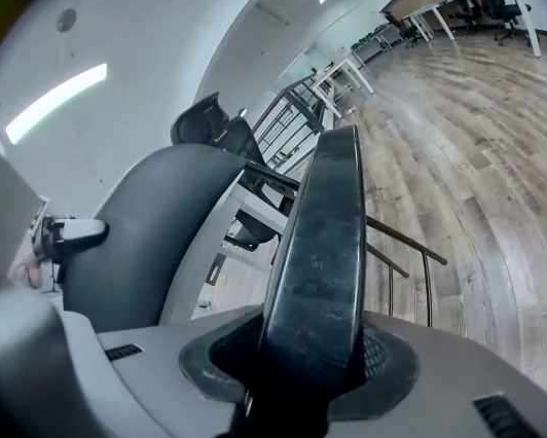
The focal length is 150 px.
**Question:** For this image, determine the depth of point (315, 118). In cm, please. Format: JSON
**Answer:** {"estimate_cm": 217.5}

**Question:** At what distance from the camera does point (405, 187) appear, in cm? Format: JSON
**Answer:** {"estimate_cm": 73.0}

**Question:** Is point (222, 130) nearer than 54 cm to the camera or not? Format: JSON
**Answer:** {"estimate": false}

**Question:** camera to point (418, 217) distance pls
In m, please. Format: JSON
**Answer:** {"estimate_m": 0.581}

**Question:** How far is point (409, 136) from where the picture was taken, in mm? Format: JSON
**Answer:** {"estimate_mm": 864}

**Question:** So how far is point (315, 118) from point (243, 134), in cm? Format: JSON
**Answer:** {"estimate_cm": 192.8}

